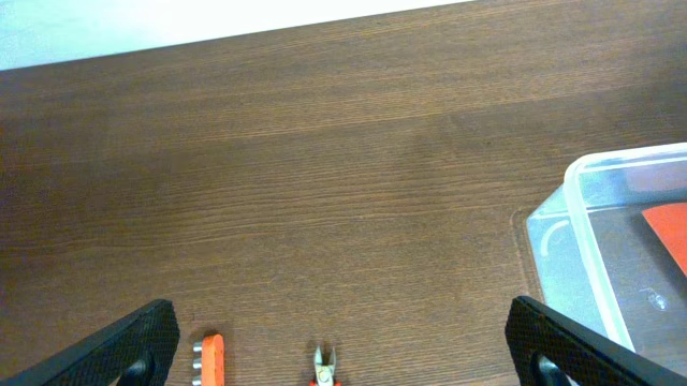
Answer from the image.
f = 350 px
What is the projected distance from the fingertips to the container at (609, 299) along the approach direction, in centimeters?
7.4 cm from the fingertips.
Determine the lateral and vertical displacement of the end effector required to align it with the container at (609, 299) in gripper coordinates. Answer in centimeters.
Shift 14.6 cm right and 6.3 cm down.
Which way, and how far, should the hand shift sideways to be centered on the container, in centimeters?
Maybe 14.6 cm right.
